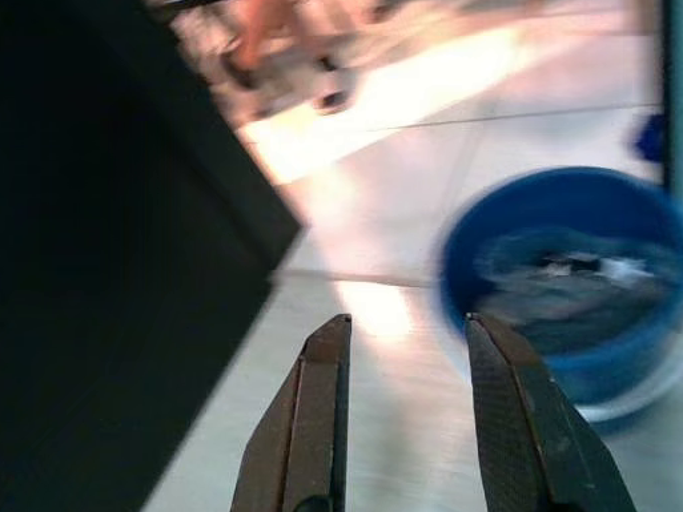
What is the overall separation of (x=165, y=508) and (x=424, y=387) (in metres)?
0.509

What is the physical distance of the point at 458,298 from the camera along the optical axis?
67.4 cm

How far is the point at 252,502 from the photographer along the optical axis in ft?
0.223

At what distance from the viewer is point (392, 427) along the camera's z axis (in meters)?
0.865

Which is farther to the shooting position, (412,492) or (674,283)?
(412,492)

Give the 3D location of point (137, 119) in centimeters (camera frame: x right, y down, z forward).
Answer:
(-34.1, -22.9, 91.9)

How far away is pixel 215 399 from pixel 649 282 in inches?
31.53

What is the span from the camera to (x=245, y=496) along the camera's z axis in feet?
0.228

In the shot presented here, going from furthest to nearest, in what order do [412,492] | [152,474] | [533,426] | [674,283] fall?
1. [152,474]
2. [412,492]
3. [674,283]
4. [533,426]

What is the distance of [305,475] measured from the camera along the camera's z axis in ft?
0.227

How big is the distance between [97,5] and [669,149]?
2.755 feet

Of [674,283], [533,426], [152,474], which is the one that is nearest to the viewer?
[533,426]

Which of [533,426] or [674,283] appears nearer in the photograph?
[533,426]

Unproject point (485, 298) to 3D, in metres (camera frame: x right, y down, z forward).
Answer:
(0.180, 0.054, 0.675)

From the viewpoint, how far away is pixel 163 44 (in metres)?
0.956

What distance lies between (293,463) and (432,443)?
2.649ft

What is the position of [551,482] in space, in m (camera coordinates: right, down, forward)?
(0.027, 0.029, 0.067)

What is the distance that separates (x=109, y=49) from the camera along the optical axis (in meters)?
0.879

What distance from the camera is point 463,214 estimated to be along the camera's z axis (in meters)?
0.693

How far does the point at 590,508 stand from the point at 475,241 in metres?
0.658

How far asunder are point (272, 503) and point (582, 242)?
706 millimetres

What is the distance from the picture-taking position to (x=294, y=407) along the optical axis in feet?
0.261

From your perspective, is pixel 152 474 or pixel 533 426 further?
pixel 152 474
